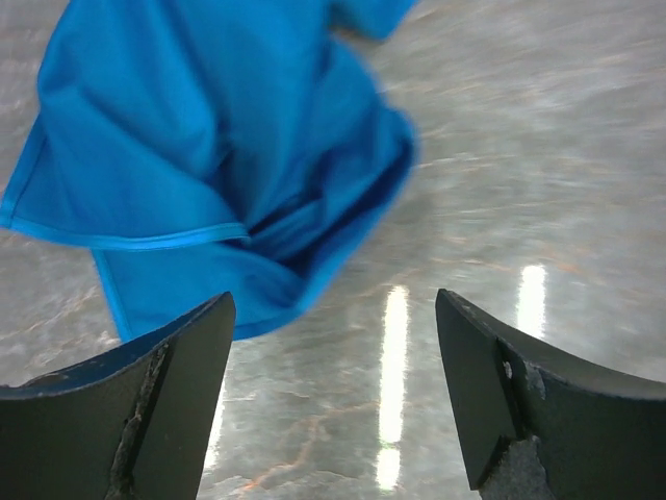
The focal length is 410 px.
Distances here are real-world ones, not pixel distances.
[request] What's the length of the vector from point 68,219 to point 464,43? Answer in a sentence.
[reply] The 3D distance between point 68,219 and point 464,43 comes to 30.4 cm.
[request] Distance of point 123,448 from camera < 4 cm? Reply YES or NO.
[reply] NO
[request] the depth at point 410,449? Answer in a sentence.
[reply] Point 410,449 sits 31.5 cm from the camera.
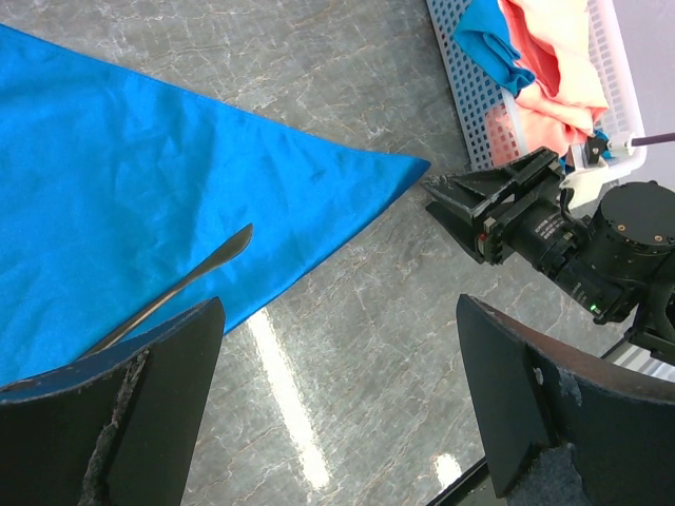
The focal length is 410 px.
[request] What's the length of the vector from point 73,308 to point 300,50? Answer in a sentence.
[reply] The 3D distance between point 73,308 and point 300,50 comes to 32.1 cm.
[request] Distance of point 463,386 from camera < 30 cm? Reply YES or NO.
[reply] NO
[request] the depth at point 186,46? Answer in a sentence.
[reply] Point 186,46 sits 37.0 cm from the camera.
